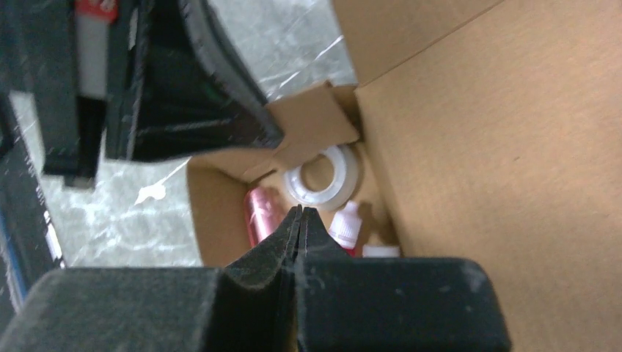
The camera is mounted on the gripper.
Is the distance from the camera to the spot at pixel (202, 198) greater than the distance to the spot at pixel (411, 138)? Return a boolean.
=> True
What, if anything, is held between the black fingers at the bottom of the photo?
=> The fingers do not appear to be holding anything.
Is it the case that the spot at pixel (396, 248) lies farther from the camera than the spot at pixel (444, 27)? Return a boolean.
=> True
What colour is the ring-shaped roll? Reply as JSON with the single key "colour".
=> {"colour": "white"}
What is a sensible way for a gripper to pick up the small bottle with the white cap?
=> Upright, with a gentle grip
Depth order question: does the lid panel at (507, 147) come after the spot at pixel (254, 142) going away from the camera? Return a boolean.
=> False
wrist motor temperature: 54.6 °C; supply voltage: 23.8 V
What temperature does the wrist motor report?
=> The wrist motor reports 54.6 °C.
